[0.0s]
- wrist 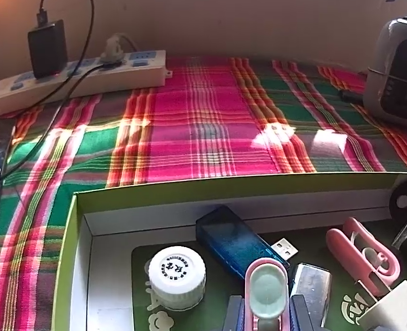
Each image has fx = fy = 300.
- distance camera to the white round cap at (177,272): 12.9 centimetres
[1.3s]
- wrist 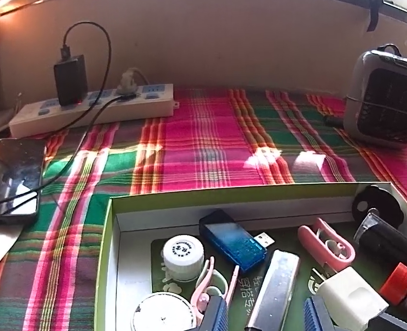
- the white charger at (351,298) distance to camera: 15.0 centimetres
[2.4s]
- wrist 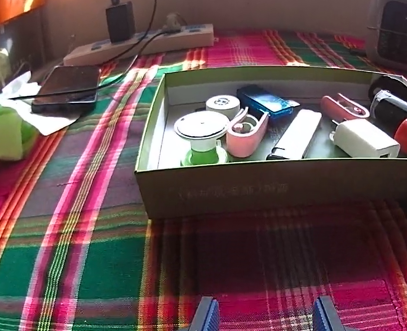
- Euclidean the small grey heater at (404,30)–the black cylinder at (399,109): 23.2 centimetres
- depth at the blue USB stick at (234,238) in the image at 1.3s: 20.1 centimetres
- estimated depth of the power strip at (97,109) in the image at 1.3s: 39.1 centimetres
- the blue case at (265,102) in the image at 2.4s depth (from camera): 24.1 centimetres
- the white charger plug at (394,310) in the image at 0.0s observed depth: 10.2 centimetres
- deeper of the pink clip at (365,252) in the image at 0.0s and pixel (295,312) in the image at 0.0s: the pink clip at (365,252) in the image at 0.0s
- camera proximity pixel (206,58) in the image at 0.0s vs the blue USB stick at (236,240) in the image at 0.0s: the blue USB stick at (236,240) in the image at 0.0s
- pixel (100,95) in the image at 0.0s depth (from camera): 32.8 centimetres
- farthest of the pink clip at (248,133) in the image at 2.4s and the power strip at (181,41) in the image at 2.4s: the power strip
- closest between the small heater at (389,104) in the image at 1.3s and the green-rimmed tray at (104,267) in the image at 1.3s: the green-rimmed tray
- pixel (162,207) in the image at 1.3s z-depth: 21.8 centimetres
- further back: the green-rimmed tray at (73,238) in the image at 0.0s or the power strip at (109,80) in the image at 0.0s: the power strip
